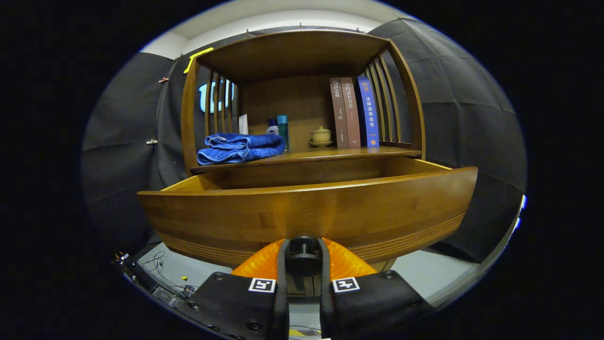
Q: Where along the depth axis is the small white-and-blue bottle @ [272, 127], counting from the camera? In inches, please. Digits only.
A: 21.2
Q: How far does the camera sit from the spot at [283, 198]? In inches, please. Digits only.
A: 5.2
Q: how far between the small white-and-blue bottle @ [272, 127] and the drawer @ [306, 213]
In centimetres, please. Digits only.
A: 48.6
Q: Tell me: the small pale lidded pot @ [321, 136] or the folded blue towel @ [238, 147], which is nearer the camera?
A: folded blue towel
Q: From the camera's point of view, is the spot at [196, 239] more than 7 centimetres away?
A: yes
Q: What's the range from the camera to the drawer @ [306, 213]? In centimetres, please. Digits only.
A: 13.5
